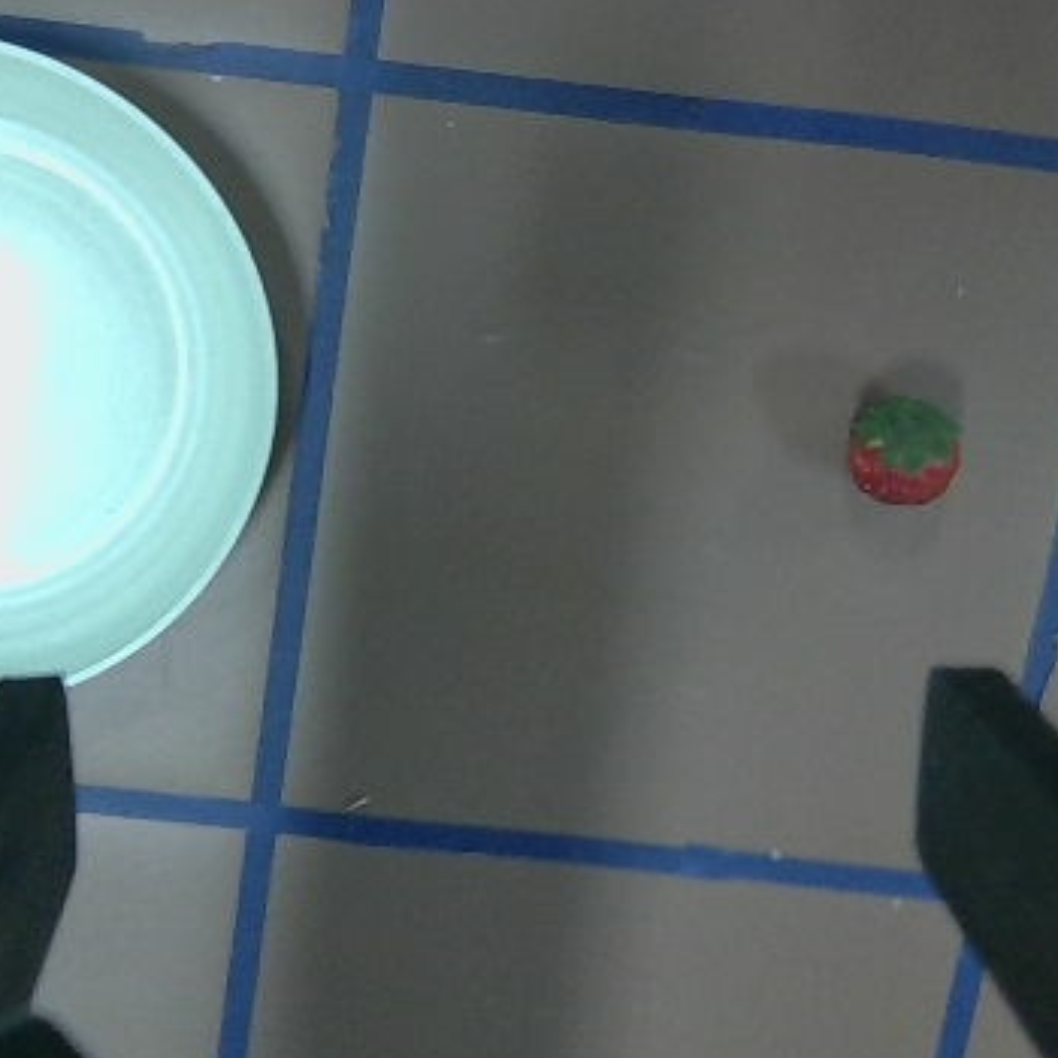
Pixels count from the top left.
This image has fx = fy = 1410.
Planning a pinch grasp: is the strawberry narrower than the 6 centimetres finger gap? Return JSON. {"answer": true}
